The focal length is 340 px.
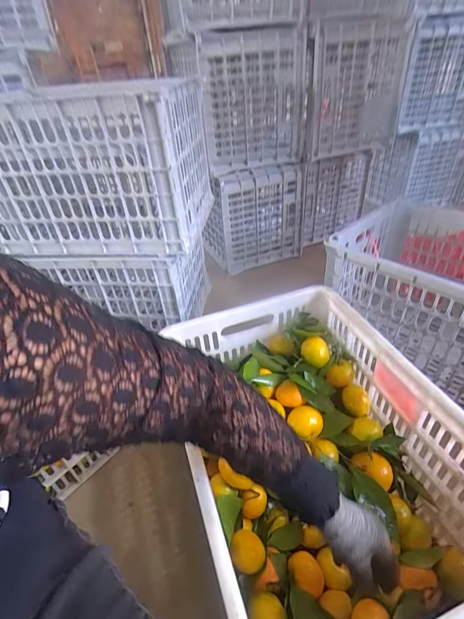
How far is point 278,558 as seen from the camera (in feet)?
1.66

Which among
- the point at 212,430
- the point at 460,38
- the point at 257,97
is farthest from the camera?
the point at 460,38

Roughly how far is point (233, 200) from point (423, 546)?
96.9cm

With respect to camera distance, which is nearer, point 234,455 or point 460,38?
point 234,455

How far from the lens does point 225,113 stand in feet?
3.30

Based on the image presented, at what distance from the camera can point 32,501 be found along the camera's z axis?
1.109ft

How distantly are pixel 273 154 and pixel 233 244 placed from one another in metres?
0.32

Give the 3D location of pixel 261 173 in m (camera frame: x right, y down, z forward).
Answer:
(0.097, -0.447, 1.112)

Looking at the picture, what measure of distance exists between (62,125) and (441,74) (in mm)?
1609

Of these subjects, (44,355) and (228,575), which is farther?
(228,575)

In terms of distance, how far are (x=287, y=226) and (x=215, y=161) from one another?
358 mm

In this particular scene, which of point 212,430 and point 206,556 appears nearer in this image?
point 212,430

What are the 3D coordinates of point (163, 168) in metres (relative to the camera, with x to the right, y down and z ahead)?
(-0.134, -0.273, 0.659)

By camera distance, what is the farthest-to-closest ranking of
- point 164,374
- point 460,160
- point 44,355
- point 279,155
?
point 460,160, point 279,155, point 164,374, point 44,355

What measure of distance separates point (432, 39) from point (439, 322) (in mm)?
1290

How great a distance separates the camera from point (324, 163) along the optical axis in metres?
1.19

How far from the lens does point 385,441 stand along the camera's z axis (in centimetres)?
55.3

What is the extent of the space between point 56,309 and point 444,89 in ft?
6.37

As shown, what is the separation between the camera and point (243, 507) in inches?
21.13

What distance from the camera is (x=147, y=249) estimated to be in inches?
30.15

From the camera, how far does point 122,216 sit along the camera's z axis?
0.73 m

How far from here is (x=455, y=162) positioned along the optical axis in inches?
63.82

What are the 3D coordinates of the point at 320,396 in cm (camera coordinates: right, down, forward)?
(15.1, 14.8, 58.0)
